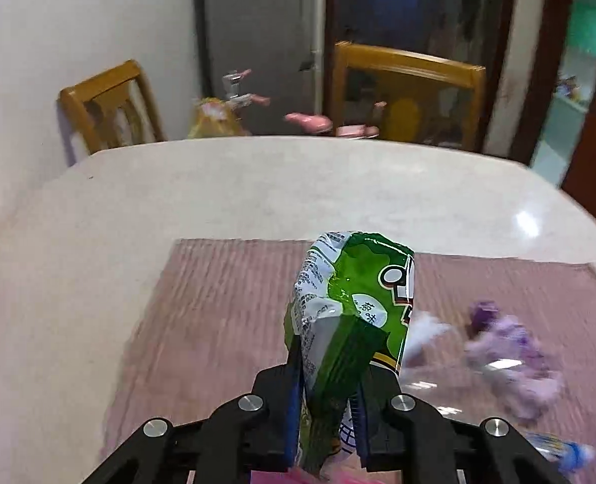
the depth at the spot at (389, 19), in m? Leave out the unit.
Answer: 1.92
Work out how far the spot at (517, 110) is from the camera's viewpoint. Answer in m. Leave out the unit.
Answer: 2.06
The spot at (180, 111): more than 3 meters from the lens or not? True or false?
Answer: false
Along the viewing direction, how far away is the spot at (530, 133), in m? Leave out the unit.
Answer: 2.13
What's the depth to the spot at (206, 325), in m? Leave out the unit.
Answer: 0.28
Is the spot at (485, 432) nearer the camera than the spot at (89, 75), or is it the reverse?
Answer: spot at (485, 432)
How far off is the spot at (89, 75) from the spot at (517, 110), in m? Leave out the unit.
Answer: 2.99
